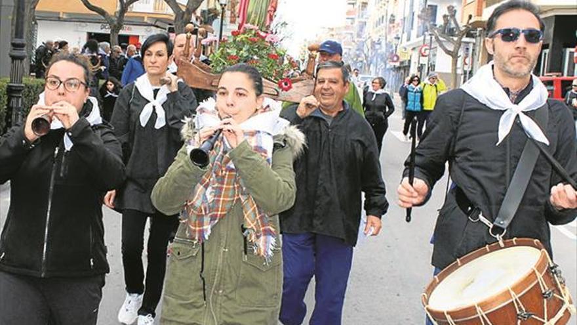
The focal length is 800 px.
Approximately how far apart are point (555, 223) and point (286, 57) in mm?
2919

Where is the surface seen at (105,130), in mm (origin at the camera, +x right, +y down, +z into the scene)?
(-929, -160, 4074)

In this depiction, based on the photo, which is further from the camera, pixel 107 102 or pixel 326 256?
pixel 107 102

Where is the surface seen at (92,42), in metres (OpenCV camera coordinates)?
(-4.03, -2.46, 16.42)

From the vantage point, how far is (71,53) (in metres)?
4.00

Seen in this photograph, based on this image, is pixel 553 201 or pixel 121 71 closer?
pixel 553 201

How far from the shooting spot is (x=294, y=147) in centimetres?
396

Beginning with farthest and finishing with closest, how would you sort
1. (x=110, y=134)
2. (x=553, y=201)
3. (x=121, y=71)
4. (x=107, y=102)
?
(x=121, y=71) > (x=107, y=102) > (x=110, y=134) > (x=553, y=201)

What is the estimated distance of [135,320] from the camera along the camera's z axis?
18.8ft

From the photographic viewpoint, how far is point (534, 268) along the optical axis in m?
2.89

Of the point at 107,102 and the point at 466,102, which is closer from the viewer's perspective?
the point at 466,102

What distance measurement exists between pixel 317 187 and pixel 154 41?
153 centimetres

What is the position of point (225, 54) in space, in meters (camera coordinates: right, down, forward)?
(-0.46, -0.79, 5.83)

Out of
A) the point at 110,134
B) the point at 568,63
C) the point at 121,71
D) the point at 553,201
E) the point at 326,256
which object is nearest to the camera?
the point at 553,201

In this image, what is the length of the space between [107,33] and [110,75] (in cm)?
2348

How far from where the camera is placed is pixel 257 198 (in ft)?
11.5

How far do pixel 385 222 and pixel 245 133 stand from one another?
23.2ft

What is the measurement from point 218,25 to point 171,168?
40.8 meters

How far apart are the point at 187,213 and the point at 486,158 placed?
53.9 inches

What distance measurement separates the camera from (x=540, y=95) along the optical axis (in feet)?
12.0

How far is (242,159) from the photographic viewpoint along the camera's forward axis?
3426mm

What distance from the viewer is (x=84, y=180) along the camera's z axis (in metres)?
3.75

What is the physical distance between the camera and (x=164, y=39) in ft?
18.5
